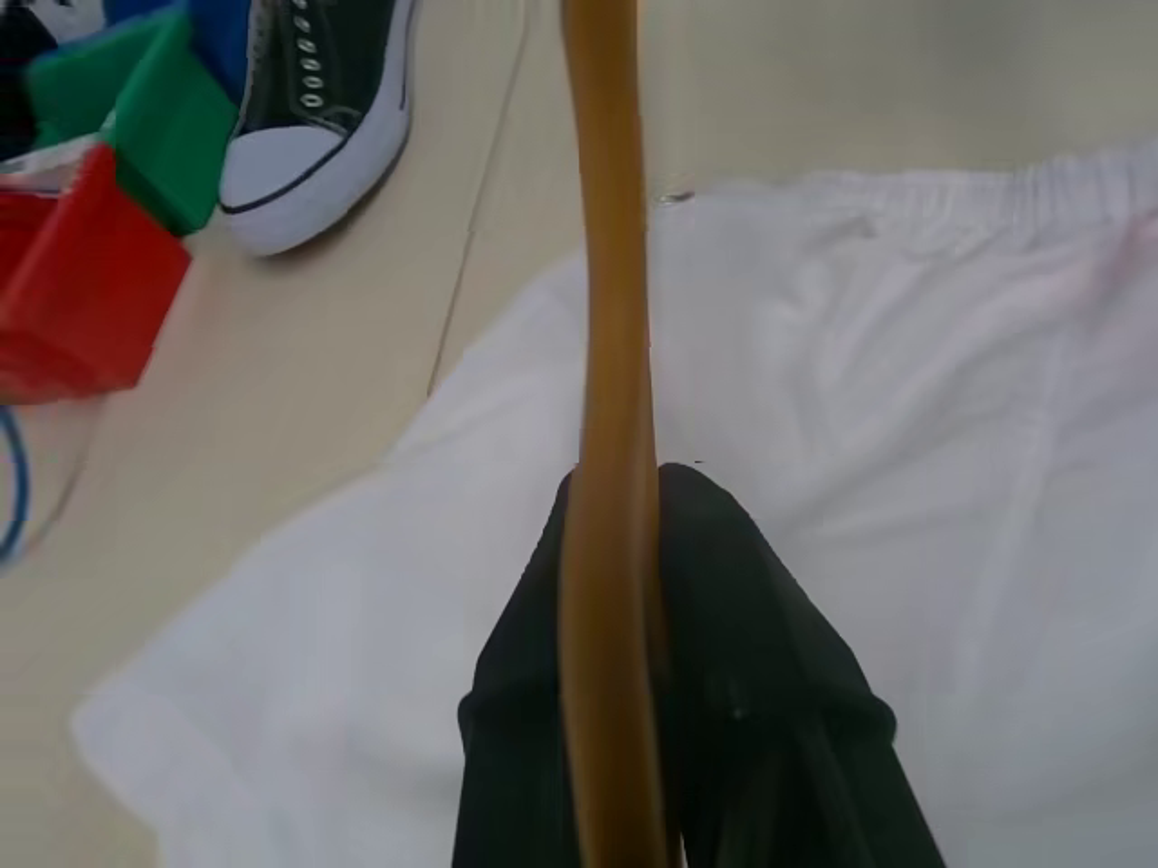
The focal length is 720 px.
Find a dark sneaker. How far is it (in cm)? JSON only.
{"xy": [322, 125], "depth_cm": 37.3}
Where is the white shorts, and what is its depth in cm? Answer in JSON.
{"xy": [907, 362], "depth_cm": 21.3}
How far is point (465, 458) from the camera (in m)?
0.259
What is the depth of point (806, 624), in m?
0.064
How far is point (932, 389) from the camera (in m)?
0.207
